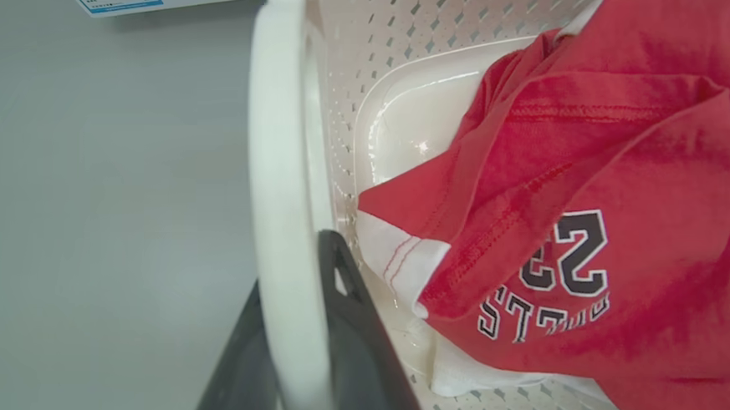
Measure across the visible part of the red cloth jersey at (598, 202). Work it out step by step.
Actual size ~ 14.9 cm
Endpoints: (598, 11), (598, 382)
Size in pixels = 382 - 11 = 371 px
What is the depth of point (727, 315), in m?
0.143
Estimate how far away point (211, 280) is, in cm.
28.4
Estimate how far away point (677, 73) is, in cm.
14.2
